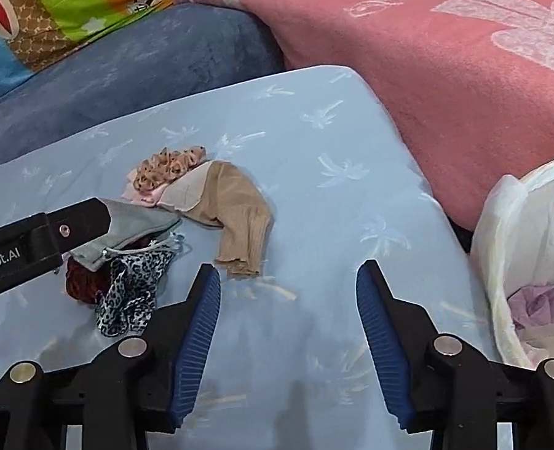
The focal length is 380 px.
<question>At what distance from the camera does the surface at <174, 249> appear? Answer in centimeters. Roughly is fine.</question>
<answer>about 30 centimeters</answer>
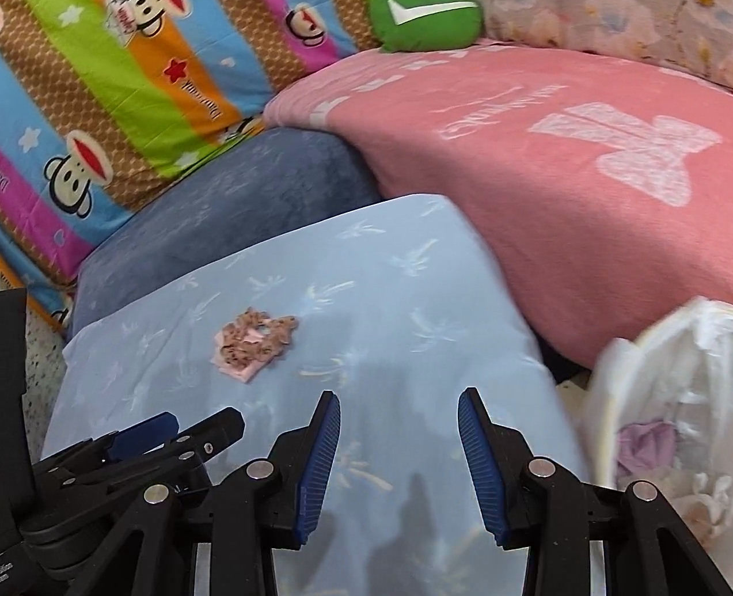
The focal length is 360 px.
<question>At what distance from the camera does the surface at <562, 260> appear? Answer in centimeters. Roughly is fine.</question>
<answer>about 34 centimeters</answer>
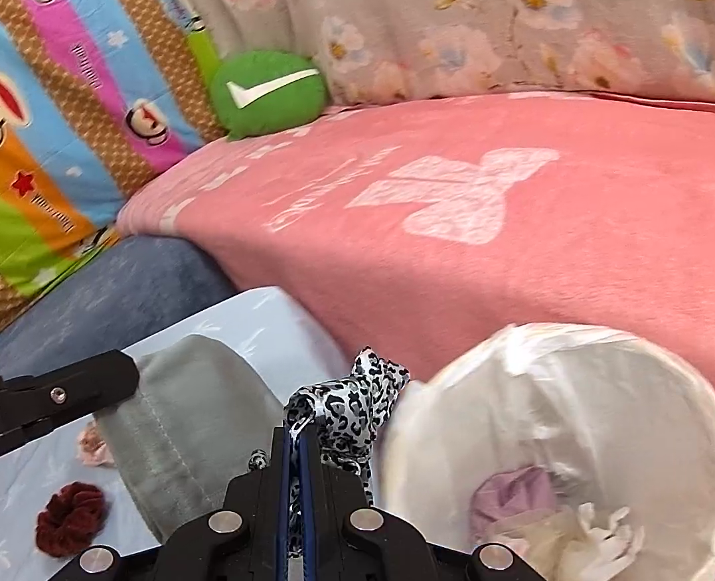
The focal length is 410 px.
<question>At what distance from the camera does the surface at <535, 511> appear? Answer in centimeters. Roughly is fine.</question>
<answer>about 35 centimeters</answer>
